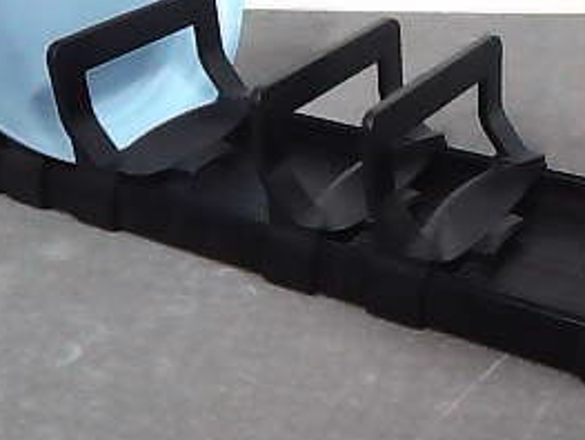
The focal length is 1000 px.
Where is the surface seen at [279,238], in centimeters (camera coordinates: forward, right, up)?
(39.5, -0.5, -0.7)

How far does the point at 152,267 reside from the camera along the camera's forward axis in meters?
0.42

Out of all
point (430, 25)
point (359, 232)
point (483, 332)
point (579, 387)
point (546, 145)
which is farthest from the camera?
point (430, 25)

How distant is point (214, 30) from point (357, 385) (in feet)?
0.77

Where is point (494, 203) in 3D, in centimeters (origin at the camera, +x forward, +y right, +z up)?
(41.2, 8.3, 0.7)

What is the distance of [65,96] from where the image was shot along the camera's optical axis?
442mm

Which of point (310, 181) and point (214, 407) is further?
point (310, 181)

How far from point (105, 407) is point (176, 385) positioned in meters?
0.03

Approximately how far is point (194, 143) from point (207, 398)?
0.18m

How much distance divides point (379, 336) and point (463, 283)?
3.7cm

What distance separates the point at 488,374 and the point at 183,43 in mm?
251

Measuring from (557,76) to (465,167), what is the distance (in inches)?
6.70

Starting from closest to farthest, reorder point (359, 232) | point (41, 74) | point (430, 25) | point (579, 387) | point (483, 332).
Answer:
point (579, 387) → point (483, 332) → point (359, 232) → point (41, 74) → point (430, 25)

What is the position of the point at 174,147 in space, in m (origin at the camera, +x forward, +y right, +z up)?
(0.480, -0.055, 0.033)

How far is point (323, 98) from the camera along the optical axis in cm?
57.7

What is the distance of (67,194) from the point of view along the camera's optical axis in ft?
1.51

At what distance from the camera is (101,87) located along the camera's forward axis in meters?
0.49

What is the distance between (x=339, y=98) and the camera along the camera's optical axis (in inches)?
22.66

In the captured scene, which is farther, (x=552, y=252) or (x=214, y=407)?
(x=552, y=252)

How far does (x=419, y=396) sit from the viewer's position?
33.3 centimetres

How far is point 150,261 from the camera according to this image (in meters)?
0.43

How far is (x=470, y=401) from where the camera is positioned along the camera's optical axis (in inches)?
13.00

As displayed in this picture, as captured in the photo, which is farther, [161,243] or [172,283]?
[161,243]
